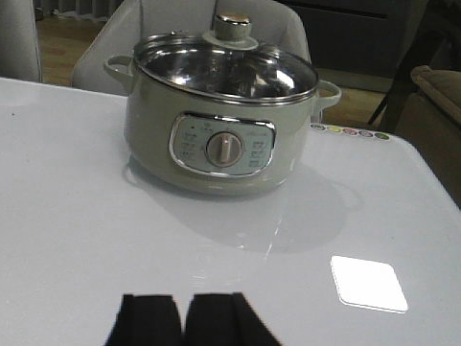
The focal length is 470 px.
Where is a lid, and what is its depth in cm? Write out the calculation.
Position in the image: (210, 55)
Opposite edges: (134, 51), (310, 64)
Apparent size = √((310 − 134)² + (64 − 51)²) = 176 px
True size ≈ 23.2 cm
Distance = focal length × true size ÷ apparent size = 470 × 23.2 ÷ 176 = 62.0 cm
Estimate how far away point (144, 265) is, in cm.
48.3
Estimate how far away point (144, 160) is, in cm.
59.3
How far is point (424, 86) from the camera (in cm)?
151.3
